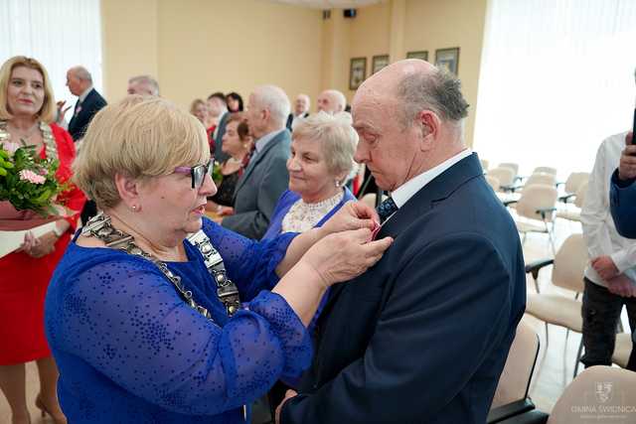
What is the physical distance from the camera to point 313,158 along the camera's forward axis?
2.24m

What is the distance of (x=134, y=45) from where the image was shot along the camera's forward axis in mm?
8508

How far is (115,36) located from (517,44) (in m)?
6.81

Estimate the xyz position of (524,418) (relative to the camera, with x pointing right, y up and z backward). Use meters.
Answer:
(0.69, -0.69, -1.62)

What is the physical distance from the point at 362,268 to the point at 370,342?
0.58 feet

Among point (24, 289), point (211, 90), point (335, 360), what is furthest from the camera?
point (211, 90)

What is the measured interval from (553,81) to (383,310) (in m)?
7.94

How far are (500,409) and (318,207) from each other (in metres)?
1.13

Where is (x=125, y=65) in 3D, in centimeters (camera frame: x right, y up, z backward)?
(-334, 256, -844)

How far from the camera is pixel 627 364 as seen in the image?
2.11 metres

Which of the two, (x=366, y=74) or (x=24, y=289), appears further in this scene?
(x=366, y=74)

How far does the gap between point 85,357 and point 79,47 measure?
8.57m

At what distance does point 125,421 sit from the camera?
106 centimetres

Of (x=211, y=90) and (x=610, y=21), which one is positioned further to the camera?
(x=211, y=90)

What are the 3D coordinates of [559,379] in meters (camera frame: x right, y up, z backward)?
(1.55, -1.08, -3.11)

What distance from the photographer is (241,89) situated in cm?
1031

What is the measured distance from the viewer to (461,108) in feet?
3.89

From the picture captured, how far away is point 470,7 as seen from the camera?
8.66m

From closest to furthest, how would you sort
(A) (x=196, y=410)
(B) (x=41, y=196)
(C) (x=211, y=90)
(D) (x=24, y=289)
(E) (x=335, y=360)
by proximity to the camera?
(A) (x=196, y=410), (E) (x=335, y=360), (B) (x=41, y=196), (D) (x=24, y=289), (C) (x=211, y=90)

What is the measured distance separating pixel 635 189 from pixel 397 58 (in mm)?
8705

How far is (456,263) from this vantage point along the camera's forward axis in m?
1.03

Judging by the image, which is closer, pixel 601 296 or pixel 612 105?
pixel 601 296

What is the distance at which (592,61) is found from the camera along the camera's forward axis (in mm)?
7297
